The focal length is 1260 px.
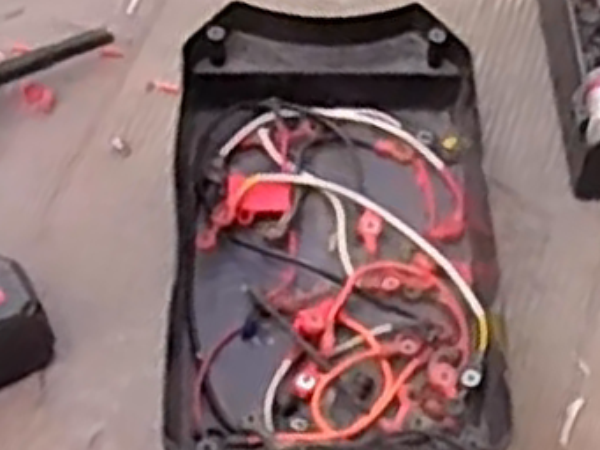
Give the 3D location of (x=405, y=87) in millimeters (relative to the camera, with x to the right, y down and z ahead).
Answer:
(81, -105, 964)

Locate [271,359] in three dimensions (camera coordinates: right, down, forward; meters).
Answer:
(-0.019, 0.090, 0.846)

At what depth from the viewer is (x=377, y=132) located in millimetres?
954

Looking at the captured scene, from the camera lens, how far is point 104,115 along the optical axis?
0.970 meters

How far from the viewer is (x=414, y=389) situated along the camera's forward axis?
83.2 centimetres

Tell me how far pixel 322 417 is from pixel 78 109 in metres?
0.316

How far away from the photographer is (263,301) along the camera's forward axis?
2.876 ft

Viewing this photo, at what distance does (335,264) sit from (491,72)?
0.222 m

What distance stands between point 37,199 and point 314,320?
8.84 inches

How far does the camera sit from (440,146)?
0.953 m

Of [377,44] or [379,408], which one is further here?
[377,44]

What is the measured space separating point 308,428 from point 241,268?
0.458ft

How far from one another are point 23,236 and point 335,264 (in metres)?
0.218

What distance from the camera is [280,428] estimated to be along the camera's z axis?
812 millimetres

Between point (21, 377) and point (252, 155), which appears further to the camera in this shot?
point (252, 155)

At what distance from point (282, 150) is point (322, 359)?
0.176m

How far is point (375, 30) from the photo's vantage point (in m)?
0.956

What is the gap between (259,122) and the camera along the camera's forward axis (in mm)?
941

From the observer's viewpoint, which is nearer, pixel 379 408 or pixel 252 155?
pixel 379 408

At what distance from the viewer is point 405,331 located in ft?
2.810

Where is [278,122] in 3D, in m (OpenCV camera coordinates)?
(-0.015, -0.076, 0.942)
